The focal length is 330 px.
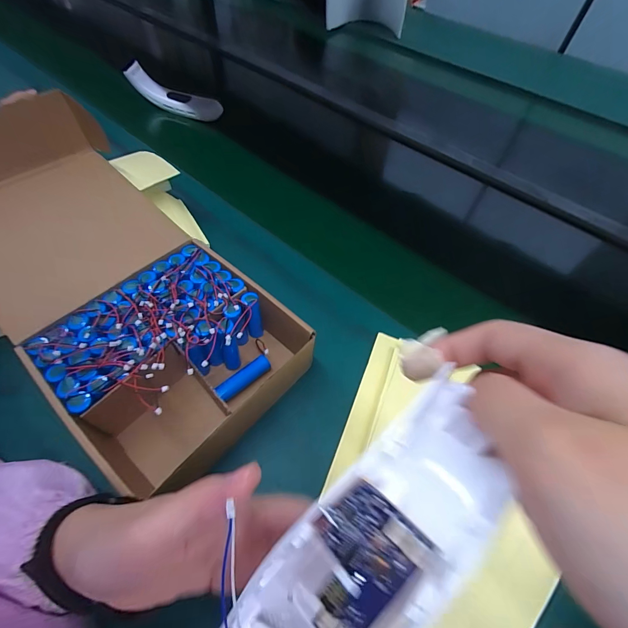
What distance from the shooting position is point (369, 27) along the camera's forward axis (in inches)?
42.82

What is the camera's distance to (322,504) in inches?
4.87

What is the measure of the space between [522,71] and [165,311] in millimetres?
1491

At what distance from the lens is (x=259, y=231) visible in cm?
50.3

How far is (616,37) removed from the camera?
1059 millimetres

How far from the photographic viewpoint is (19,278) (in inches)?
17.45

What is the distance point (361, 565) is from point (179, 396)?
0.28 meters

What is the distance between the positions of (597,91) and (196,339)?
1.53 m

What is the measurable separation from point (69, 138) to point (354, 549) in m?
0.52

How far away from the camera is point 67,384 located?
0.28m

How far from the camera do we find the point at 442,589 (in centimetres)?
10.3

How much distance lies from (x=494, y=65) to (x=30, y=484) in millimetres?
1637

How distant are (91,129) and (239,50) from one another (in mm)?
700

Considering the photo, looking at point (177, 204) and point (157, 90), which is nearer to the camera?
point (177, 204)

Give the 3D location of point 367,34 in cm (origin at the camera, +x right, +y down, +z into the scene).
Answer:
(17.9, -93.4, 109.1)

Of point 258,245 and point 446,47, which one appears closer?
point 258,245

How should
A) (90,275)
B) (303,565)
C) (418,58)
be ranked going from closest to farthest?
(303,565) → (90,275) → (418,58)

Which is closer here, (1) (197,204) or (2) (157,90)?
(1) (197,204)

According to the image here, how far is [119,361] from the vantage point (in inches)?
11.52

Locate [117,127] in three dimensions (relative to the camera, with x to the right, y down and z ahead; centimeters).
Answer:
(-39.8, -37.7, 66.0)

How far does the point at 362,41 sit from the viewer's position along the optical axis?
107.9cm

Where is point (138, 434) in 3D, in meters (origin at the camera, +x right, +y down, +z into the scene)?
(-0.178, 0.122, 0.331)

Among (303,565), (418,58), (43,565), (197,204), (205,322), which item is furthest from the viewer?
(418,58)
